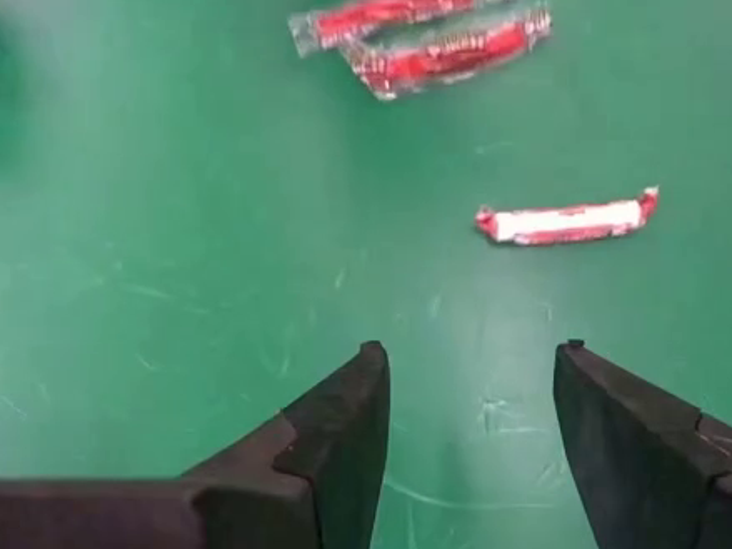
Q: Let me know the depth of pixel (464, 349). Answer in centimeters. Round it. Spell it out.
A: twenty-two centimetres
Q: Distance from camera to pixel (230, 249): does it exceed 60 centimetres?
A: nope
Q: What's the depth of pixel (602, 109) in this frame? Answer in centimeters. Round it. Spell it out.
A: twenty-five centimetres
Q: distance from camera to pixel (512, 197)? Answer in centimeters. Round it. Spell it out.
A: twenty-four centimetres
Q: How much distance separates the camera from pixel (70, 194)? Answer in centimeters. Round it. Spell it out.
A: twenty-six centimetres
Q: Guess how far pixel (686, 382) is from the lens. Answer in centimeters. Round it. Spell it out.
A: twenty centimetres
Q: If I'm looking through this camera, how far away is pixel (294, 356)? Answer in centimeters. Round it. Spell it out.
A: twenty-three centimetres
